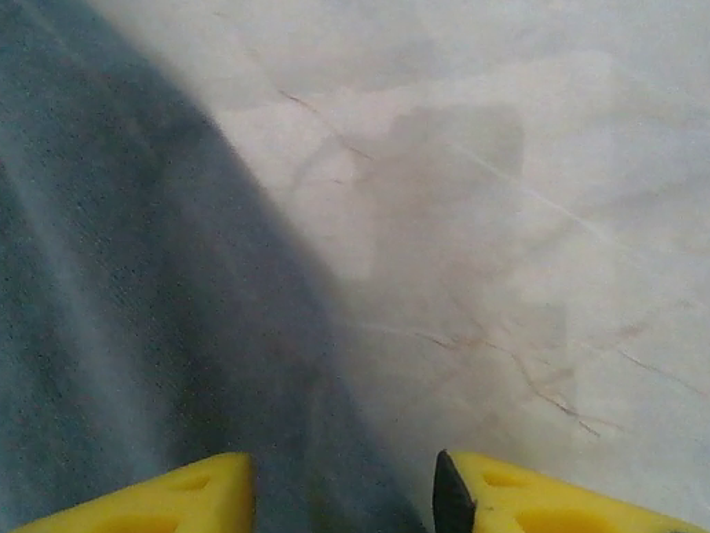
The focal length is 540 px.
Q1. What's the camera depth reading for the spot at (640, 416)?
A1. 9.4 cm.

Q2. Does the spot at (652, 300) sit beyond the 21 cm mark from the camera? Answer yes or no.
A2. No.

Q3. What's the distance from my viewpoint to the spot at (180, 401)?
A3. 10.2 cm.

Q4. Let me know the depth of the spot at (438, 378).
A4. 9.8 cm.

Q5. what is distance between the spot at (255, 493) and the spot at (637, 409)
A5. 7.1 cm.

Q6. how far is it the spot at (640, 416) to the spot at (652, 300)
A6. 2.1 cm.

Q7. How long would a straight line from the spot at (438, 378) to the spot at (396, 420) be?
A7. 1.1 cm.

